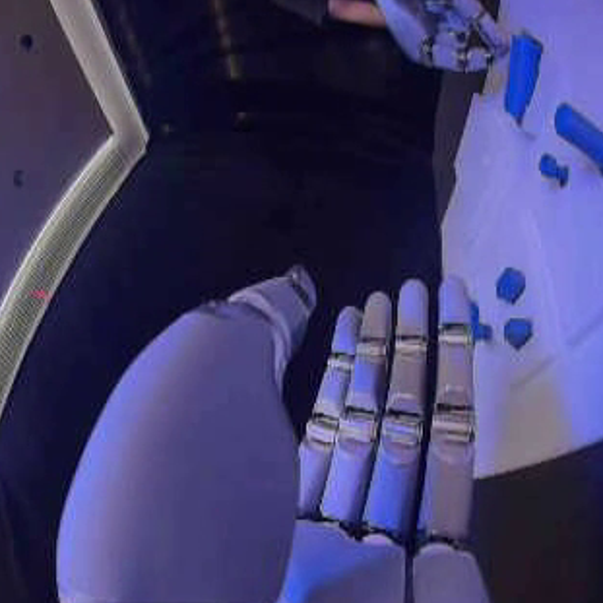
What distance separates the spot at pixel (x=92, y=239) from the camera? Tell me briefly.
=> The depth of the spot at pixel (x=92, y=239) is 115 cm.
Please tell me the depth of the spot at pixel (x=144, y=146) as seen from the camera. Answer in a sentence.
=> The scene depth at the spot at pixel (x=144, y=146) is 152 cm.
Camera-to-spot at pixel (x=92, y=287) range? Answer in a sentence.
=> The spot at pixel (x=92, y=287) has a depth from the camera of 97 cm.
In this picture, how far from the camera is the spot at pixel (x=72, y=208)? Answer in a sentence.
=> The distance from the camera to the spot at pixel (x=72, y=208) is 110 cm.
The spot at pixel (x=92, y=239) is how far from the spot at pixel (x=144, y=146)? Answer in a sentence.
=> In the real scene, the spot at pixel (x=144, y=146) and the spot at pixel (x=92, y=239) are separated by 69 cm, point to point.
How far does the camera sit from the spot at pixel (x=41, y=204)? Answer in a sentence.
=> The spot at pixel (x=41, y=204) is at a depth of 96 cm.
